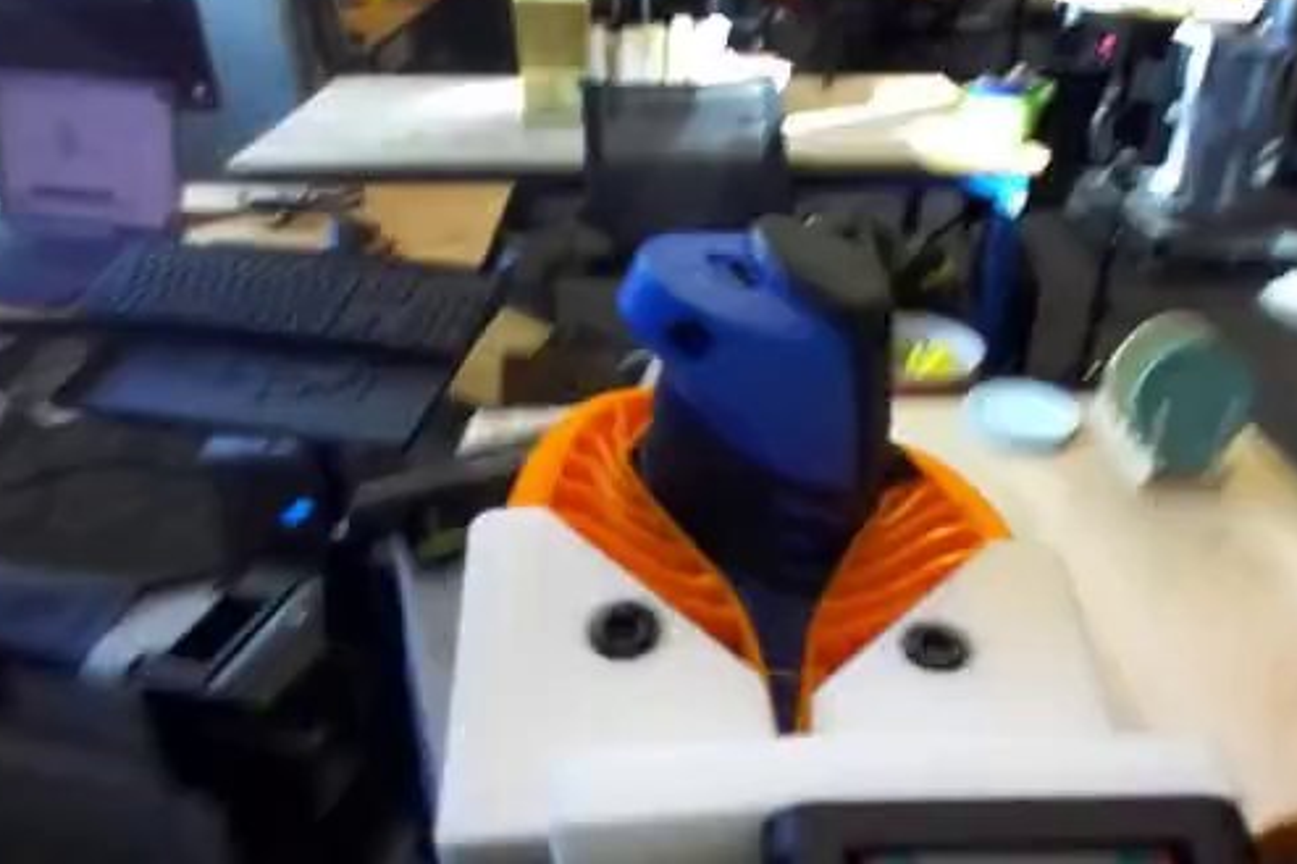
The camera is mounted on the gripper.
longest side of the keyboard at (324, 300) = 43.8 centimeters.
